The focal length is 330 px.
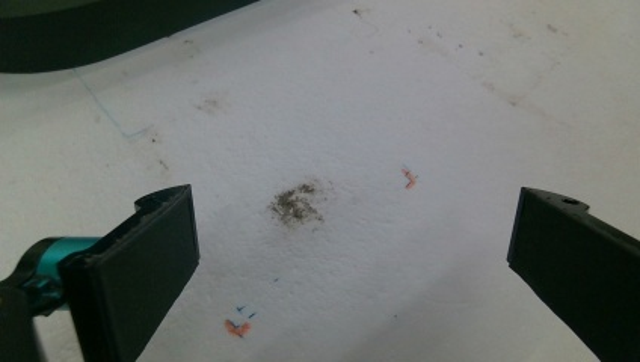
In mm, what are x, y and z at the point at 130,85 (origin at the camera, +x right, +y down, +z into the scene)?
(-102, -52, 175)

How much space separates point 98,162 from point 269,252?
0.09 m

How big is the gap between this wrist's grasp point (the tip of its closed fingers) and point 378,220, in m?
0.04

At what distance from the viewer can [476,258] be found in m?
0.14

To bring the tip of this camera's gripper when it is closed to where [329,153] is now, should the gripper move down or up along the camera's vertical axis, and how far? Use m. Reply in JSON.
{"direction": "up", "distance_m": 0.021}

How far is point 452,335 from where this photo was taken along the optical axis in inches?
4.86

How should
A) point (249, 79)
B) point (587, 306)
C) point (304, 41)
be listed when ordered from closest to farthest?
1. point (587, 306)
2. point (249, 79)
3. point (304, 41)

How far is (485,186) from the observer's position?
0.528ft

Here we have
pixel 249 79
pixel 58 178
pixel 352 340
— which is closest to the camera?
pixel 352 340

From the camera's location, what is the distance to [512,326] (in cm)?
12.7

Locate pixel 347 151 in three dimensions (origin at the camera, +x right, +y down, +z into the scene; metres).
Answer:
(0.014, -0.015, 0.164)

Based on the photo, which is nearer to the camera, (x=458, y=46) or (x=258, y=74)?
(x=258, y=74)

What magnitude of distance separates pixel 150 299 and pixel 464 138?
0.535 ft

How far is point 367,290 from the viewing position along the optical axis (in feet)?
0.42

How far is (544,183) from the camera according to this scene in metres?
0.17

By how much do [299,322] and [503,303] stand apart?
0.08 metres

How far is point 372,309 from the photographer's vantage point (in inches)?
4.96

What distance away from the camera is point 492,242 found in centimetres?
14.5

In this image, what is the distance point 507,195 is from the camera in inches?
6.27

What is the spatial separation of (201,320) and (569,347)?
14.0 cm

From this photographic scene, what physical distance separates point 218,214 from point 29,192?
80 millimetres

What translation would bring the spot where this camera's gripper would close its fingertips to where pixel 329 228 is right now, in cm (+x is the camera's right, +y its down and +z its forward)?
(-0.5, 1.3, 2.8)

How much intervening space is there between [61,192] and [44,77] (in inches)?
3.00

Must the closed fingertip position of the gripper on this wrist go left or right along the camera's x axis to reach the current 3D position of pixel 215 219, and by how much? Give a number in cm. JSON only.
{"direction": "left", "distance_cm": 5.4}

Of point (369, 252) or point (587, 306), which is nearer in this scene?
point (587, 306)

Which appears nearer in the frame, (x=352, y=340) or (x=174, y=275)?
(x=174, y=275)

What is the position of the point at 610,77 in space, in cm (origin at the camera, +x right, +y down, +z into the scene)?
(19.3, -6.9, 21.6)
